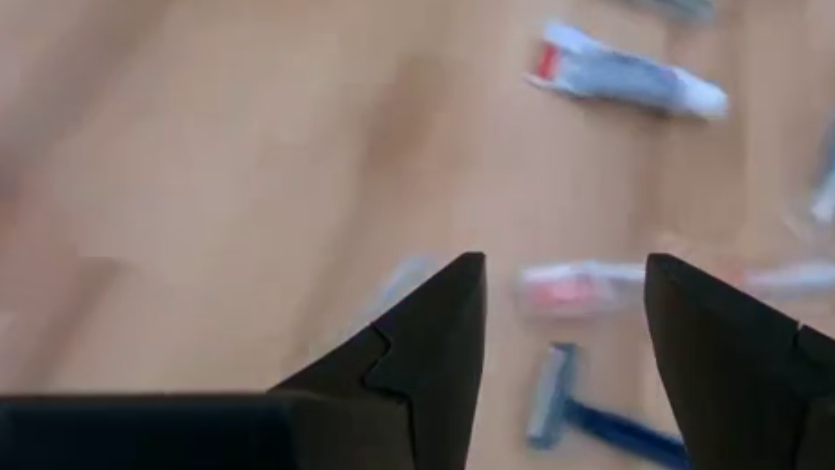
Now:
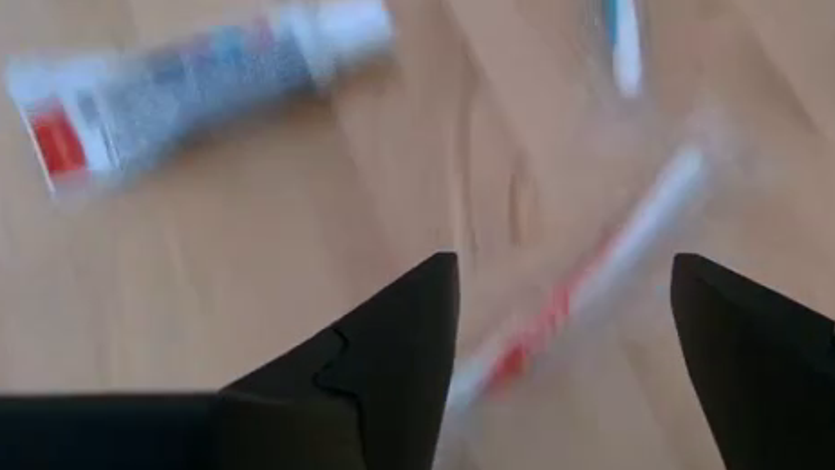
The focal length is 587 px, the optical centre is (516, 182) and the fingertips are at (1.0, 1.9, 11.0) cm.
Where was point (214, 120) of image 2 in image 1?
[623, 95]
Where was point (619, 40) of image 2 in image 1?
[825, 190]
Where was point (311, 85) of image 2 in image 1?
[668, 110]
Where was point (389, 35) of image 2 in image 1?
[721, 114]
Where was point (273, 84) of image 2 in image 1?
[657, 98]
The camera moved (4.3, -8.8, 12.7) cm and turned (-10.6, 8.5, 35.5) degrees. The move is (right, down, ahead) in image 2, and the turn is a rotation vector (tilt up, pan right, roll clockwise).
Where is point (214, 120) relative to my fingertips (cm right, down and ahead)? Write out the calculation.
In image 1: (623, 95)
Lens distortion: small
With the camera's turn undone = (623, 95) rotated by (10.6, -8.5, -35.5) degrees = (436, -35)
Parallax in x = 436 - 214 = 222 px
Pixels from centre = 436 - 516 = -80 px
Depth = (focal length × move right - pixels from centre × move ahead) / parallax = (587 × 4.3 - (-80) × 12.7) / 222 = (2524.1 - (-1016)) / 222 = 3540.1 / 222 = 15.9 cm
Right of the camera = (x - centre x) × depth / focal length = (214 - 516) × 15.9 / 587 = -8.2 cm
Down from the camera = (y - centre y) × depth / focal length = (120 - 182) × 15.9 / 587 = -1.7 cm
Offset = (right, down, depth) - fingertips = (-8.2, -1.7, 15.9) - (1.0, 1.9, 11.0) = (-9.2, -3.6, 4.9) cm
Would closing now pinch that exact spot? no
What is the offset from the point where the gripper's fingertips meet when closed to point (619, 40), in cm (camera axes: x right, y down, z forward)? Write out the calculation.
In image 1: (825, 190)
Lens distortion: small
With the camera's turn undone = (825, 190) rotated by (10.6, -8.5, -35.5) degrees = (653, -63)
Parallax in y = -63 - 40 = -103 px
Pixels from centre = -63 - 182 = -245 px
Depth = (focal length × move down - pixels from centre × move ahead) / parallax = (587 × (-8.8) - (-245) × 12.7) / (-103) = (-5165.6 - (-3111.5)) / (-103) = -2054.1 / (-103) = 19.9 cm
Right of the camera = (x - centre x) × depth / focal length = (619 - 516) × 19.9 / 587 = 3.5 cm
Down from the camera = (y - centre y) × depth / focal length = (40 - 182) × 19.9 / 587 = -4.8 cm
Offset = (right, down, depth) - fingertips = (3.5, -4.8, 19.9) - (1.0, 1.9, 11.0) = (2.5, -6.7, 8.9) cm
Would closing now pinch that exact spot? no
